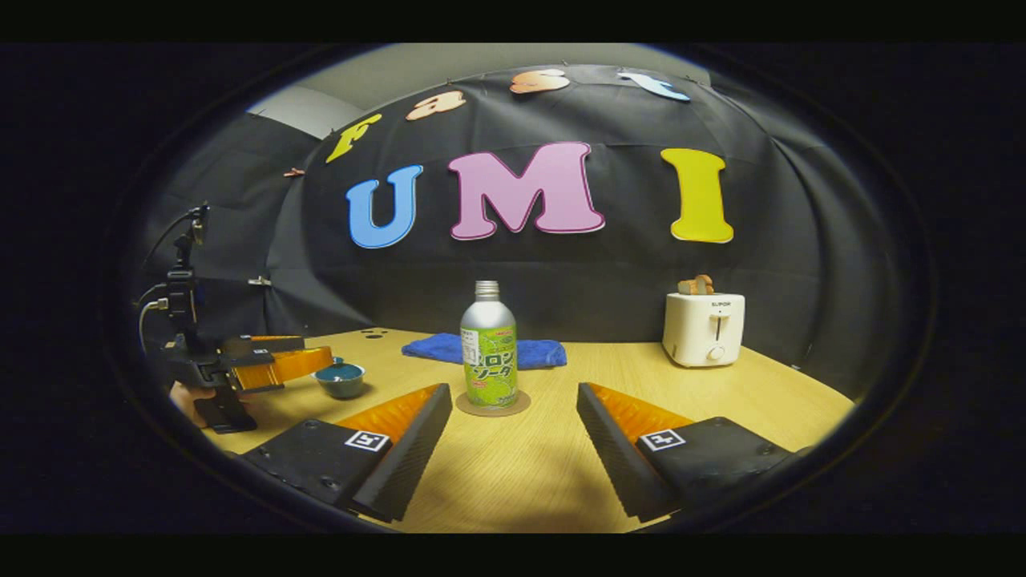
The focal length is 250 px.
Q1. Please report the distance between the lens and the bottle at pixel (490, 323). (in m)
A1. ~0.283 metres

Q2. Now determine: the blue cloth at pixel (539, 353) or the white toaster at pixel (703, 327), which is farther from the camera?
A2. the blue cloth

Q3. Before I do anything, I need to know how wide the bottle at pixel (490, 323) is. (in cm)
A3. ~6.3 centimetres

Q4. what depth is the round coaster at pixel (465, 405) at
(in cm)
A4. ~31.4 centimetres

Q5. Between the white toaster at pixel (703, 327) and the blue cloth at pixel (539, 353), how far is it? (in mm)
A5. ~325 millimetres

